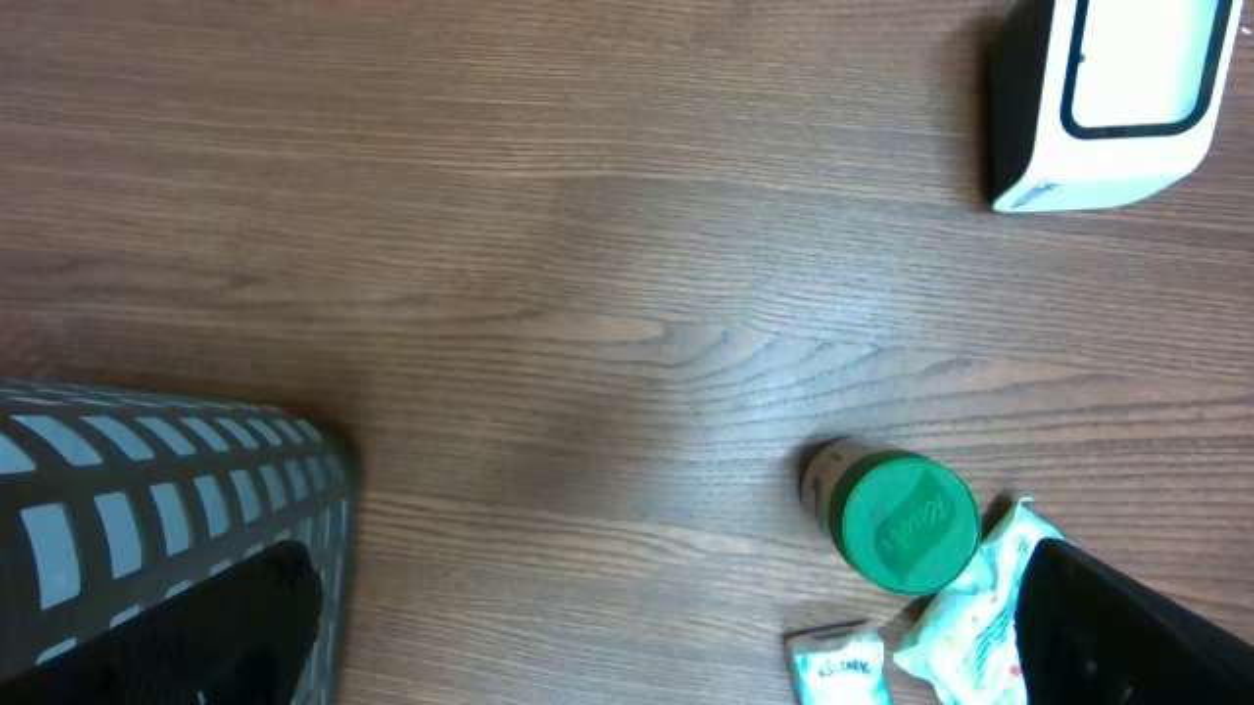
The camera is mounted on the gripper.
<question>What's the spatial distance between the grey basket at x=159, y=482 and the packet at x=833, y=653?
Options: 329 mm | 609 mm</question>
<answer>329 mm</answer>
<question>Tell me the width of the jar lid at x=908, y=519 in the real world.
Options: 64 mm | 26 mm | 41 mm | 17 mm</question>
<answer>64 mm</answer>
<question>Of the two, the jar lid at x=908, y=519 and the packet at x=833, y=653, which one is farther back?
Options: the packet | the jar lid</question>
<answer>the packet</answer>
